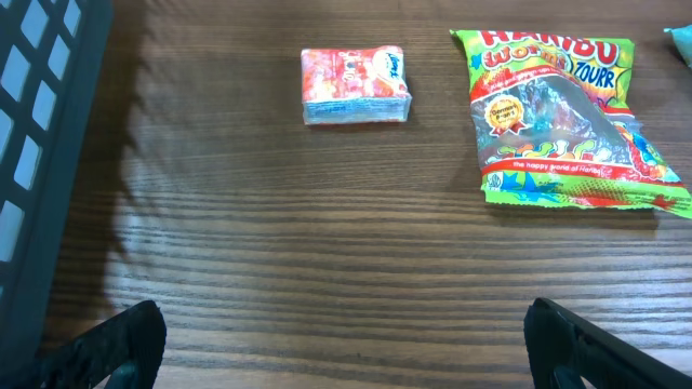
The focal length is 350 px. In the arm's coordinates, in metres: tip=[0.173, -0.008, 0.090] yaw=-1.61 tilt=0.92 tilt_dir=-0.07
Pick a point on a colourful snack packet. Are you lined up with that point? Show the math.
Colourful snack packet: pixel (568, 156)
Spot straight below the gripper: (337, 344)
Offset right in the image ≈ 0.136 m
Offset up in the image ≈ 0.104 m
Image right, in the arm's axes = (cos(yaw), sin(yaw)) = (cos(-1.61), sin(-1.61)) = (-0.039, -0.999)
Image up, in the arm's axes = (-sin(yaw), cos(yaw)) = (0.999, -0.039)
Move = offset right × image right + offset up × image up = 0.136 × (-0.039, -0.999) + 0.104 × (0.999, -0.039) = (0.099, -0.140) m
Goal = tip + move = (0.173, -0.008) + (0.099, -0.140) = (0.272, -0.148) m
Distance to move = √(0.099² + (-0.140)²) = 0.171 m
Lined up (within 0.02 m)? 0.171 ≥ 0.02, so no
